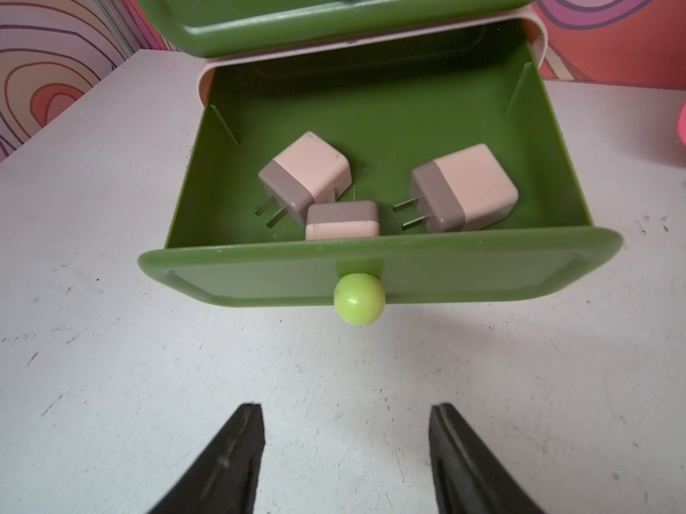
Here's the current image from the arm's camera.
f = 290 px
Counting only the direction the gripper points, the pale green ball knob at pixel (357, 293) is ahead of the jaw tips by four centimetres.
The in-plane displacement between the gripper axis and the pale green ball knob at pixel (357, 293) amounts to zero centimetres right and two centimetres up.
